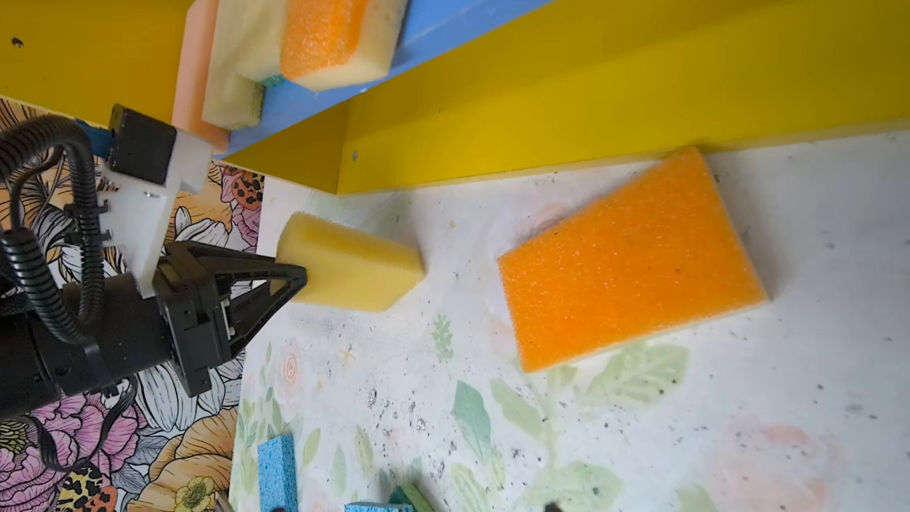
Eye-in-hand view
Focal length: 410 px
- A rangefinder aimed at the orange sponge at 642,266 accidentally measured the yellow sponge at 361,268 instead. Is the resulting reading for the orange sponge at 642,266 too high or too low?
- Too high.
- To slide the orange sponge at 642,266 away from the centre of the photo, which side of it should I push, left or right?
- Left.
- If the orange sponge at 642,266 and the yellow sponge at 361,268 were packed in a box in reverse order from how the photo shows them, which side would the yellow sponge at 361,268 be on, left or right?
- Right.
